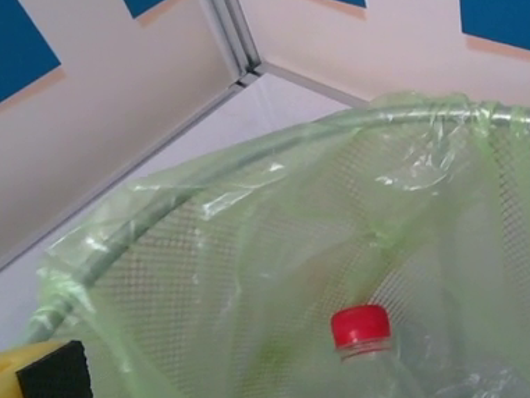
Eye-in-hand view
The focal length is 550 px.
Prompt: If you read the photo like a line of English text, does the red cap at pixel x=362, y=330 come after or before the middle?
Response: after

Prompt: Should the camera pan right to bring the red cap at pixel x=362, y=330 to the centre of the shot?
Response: yes

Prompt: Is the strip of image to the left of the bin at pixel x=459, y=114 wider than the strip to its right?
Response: yes

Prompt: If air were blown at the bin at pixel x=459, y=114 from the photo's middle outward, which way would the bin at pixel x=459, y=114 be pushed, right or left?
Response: right

